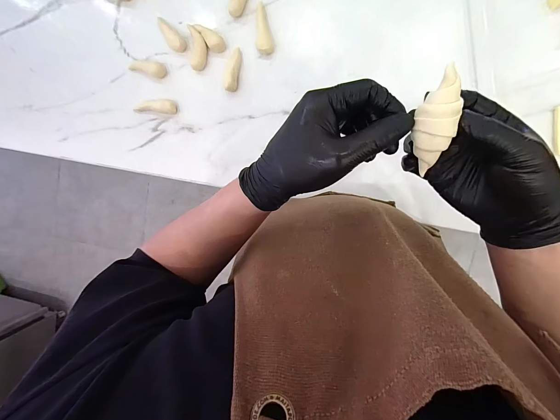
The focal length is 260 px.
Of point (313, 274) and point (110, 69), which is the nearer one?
point (313, 274)

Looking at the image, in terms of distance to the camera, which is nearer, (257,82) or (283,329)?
(283,329)

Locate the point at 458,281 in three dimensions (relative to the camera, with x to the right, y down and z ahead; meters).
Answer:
(0.163, 0.066, 0.242)

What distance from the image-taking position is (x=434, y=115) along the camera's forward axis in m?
0.189

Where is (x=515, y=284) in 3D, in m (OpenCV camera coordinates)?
(0.234, 0.074, 0.262)

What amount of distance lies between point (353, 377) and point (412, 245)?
0.583 ft

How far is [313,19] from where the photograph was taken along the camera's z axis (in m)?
0.488

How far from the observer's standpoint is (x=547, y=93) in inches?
17.88

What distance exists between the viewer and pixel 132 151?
1.846 feet

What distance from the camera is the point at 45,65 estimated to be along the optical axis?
1.971ft

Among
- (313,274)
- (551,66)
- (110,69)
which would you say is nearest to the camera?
(313,274)

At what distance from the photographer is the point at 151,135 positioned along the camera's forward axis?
1.836ft

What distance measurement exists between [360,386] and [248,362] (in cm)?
6.5

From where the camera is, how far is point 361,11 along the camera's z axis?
479 mm

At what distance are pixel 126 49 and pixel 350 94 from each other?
57.6 centimetres

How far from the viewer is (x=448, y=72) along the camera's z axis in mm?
180

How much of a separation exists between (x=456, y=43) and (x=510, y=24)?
0.287 feet

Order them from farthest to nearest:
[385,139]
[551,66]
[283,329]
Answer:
1. [551,66]
2. [385,139]
3. [283,329]

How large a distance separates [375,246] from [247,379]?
16.1 cm

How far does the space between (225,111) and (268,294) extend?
43.5cm

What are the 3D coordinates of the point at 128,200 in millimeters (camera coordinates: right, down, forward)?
(-955, -63, 1668)

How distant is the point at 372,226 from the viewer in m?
0.291

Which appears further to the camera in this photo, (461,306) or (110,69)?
(110,69)
